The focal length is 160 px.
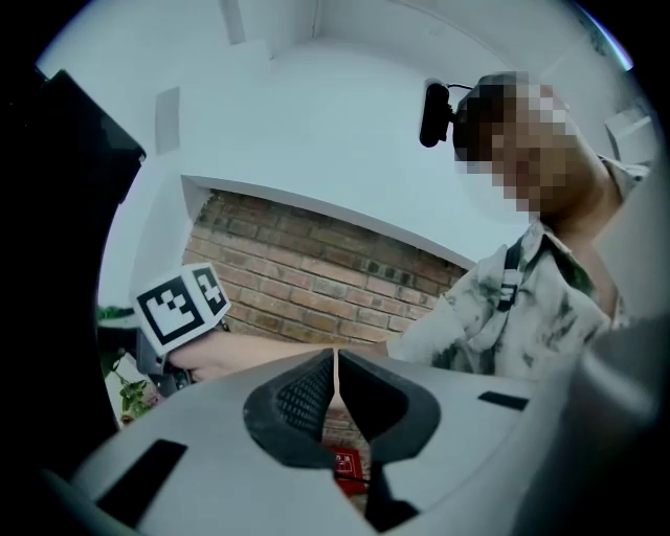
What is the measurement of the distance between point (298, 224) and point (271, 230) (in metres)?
0.10

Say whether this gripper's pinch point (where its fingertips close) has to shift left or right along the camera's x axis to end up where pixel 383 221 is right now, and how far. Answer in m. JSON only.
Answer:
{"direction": "right", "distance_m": 0.135}

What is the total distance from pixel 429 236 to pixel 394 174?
0.778 feet

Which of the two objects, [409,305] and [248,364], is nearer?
[248,364]

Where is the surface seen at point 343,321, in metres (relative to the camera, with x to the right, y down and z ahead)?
(0.031, 0.186, 0.547)

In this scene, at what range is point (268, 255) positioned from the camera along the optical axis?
539mm

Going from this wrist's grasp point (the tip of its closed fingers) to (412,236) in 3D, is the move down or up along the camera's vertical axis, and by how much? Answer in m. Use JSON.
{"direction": "up", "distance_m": 0.162}

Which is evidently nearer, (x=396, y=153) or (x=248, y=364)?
(x=248, y=364)

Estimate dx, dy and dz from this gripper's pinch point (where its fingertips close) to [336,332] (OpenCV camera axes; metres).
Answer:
(-0.003, 0.170, 0.431)

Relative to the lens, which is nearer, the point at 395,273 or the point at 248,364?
the point at 248,364

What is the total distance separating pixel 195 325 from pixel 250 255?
46.7 cm

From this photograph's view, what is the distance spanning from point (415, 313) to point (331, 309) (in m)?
0.33

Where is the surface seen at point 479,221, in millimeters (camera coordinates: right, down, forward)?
(604, -203, 509)

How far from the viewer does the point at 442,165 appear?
0.51m

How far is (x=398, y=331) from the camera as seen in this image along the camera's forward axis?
0.56m

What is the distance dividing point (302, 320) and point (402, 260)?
440 millimetres

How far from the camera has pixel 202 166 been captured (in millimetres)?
388

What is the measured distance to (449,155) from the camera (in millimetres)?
522

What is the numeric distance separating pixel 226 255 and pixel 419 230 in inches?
26.50

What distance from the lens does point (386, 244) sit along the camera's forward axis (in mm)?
588

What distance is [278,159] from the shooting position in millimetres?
422

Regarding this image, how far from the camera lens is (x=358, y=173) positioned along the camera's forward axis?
1.469 feet

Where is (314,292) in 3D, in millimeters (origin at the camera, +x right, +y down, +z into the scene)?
(-72, 80, 546)

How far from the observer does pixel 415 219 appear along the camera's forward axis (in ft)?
1.50

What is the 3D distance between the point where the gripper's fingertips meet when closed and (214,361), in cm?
14.7
